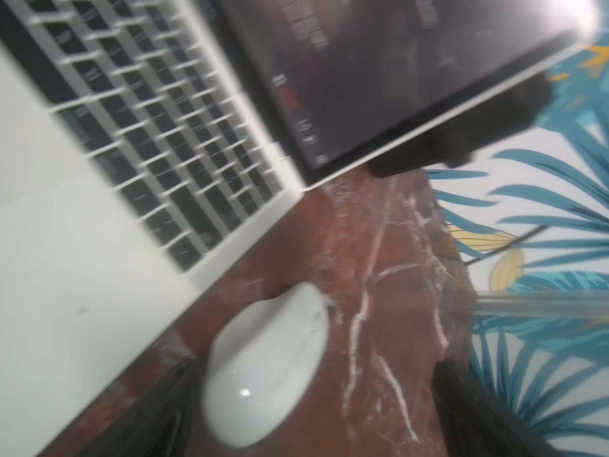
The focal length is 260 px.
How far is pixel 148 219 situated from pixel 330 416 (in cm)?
21.2

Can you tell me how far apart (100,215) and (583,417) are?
0.647 metres

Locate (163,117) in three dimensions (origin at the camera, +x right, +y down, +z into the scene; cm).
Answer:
(-8.9, -6.6, 16.6)

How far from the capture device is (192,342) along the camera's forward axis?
0.165 metres

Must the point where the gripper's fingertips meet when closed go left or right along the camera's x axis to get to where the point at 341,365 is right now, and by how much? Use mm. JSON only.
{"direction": "right", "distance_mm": 31}

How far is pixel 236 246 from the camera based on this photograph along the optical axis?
185mm

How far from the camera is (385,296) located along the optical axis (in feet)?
1.040

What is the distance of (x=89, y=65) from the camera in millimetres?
145

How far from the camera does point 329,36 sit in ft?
0.581

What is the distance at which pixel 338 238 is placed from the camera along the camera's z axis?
274 millimetres

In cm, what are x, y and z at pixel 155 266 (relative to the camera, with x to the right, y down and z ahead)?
(-8.4, 2.0, 14.9)

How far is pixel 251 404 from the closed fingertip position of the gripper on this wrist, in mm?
91

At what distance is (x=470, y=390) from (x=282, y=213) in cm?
16.7

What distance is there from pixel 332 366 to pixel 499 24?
0.267m

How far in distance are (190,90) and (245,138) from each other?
4.6 centimetres

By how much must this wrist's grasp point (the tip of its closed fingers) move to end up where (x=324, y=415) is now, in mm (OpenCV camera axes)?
(13, 102, 129)

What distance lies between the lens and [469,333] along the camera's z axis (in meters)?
0.495

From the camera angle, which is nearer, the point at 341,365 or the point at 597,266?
the point at 341,365

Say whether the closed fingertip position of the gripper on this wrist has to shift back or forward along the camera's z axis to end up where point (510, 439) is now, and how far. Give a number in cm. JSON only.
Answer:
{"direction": "back", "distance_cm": 3.6}

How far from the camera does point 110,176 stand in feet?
0.469

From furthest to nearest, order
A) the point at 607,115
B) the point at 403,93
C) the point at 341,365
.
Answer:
1. the point at 607,115
2. the point at 341,365
3. the point at 403,93

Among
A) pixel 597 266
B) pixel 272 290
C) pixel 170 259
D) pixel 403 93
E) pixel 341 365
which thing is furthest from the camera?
pixel 597 266

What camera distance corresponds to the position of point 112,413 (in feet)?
0.440

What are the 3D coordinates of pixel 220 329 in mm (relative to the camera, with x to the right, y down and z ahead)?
(-57, 64, 178)

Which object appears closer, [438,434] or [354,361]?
[354,361]

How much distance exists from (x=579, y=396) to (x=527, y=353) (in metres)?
0.090

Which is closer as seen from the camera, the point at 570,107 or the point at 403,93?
the point at 403,93
